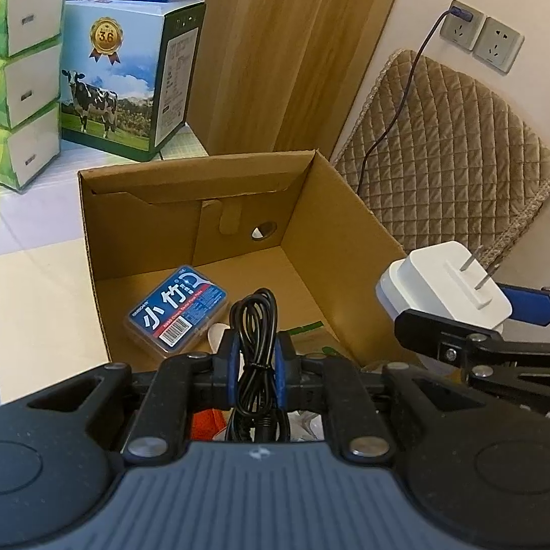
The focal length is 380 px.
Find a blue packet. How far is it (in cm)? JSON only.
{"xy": [178, 312], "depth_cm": 30.3}
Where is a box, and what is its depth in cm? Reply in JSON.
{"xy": [279, 223], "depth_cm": 39.6}
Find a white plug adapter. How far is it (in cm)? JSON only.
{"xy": [430, 282], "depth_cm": 16.1}
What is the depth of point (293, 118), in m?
0.803
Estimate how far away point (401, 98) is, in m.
0.668
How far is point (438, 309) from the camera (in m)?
0.157
